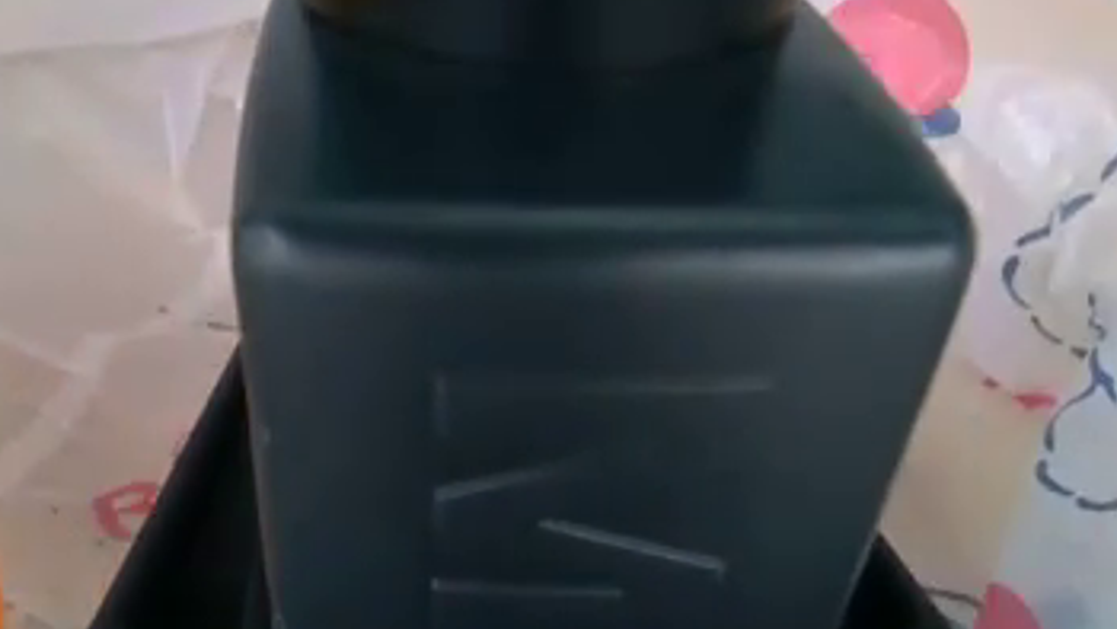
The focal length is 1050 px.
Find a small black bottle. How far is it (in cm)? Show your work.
Position in the image: (607, 231)
Opposite edges: (240, 288), (962, 288)
Size in the image = 962 - 240 = 722 px
True size ≈ 3.5 cm
Depth = focal length · true size / size in the image = 1050 · 3.5 / 722 = 5.1 cm
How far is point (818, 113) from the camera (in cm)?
5.6
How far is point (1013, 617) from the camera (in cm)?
13.1
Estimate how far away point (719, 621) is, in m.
0.064
